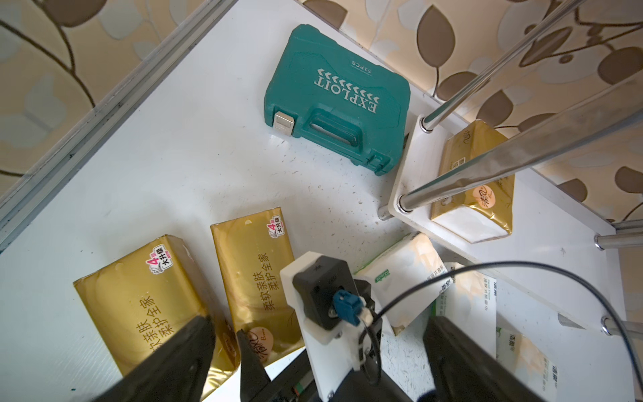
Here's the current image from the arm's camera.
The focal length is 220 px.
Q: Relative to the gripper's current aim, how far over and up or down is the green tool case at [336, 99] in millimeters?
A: 26 mm to the right and 59 mm up.
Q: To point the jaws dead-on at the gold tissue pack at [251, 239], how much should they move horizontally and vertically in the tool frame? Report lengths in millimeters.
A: 81 mm to the left and 68 mm down.
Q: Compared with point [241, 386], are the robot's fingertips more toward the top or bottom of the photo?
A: Top.
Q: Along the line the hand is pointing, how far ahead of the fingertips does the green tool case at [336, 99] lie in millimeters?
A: 344 mm.
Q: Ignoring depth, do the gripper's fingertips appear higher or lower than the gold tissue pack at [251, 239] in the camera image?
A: Lower.
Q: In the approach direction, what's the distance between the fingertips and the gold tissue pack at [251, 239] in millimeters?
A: 152 mm.
